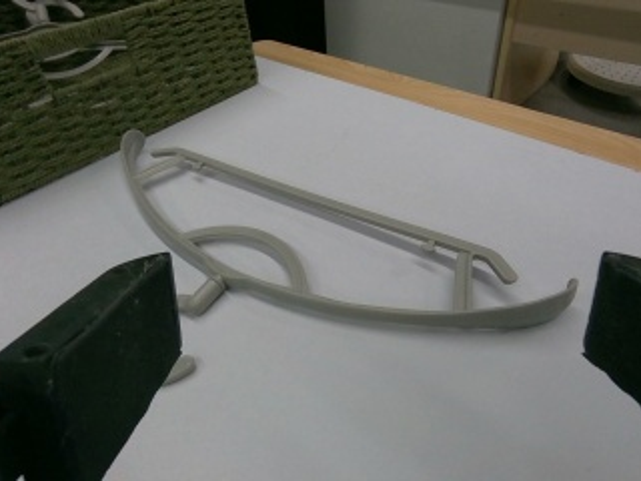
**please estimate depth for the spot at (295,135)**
45.0 cm

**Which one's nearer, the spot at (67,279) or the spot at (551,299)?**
The spot at (551,299)

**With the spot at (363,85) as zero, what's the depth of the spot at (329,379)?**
-30.2 cm

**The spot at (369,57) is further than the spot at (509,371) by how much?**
147.2 cm

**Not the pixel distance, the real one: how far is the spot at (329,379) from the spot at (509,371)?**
10.0 cm

